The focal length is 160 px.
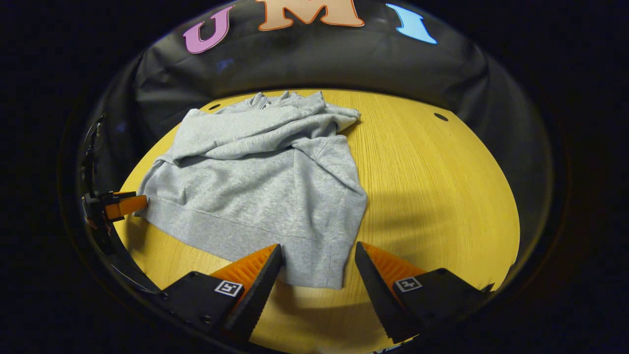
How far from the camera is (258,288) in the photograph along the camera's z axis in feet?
0.236

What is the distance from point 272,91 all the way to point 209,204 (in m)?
0.566

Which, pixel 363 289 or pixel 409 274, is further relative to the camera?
pixel 363 289

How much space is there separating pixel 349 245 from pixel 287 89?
24.47 inches

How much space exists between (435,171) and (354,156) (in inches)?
5.81

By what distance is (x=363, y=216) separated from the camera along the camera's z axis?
16.7cm

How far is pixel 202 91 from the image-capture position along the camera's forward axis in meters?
0.476

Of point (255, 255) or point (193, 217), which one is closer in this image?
point (255, 255)

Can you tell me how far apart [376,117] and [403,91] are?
309mm

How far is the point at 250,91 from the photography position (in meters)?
0.529

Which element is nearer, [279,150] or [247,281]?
[247,281]

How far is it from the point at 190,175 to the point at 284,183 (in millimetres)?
164

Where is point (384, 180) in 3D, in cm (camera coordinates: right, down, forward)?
(9.5, -0.1, 20.2)

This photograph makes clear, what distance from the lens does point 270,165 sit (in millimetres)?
211

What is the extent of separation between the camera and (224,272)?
8.1cm

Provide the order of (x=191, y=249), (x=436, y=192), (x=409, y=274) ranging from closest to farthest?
(x=409, y=274), (x=191, y=249), (x=436, y=192)

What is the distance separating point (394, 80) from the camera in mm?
408

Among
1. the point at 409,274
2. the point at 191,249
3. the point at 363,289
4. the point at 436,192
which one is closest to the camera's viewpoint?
the point at 409,274

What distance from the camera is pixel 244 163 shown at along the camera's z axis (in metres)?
0.220

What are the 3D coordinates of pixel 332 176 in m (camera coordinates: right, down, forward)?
(0.022, -0.006, 0.203)

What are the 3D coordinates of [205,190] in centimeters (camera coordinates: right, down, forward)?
(-15.0, 1.5, 17.7)

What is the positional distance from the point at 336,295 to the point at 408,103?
60.7 cm

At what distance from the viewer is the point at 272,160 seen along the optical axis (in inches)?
8.59
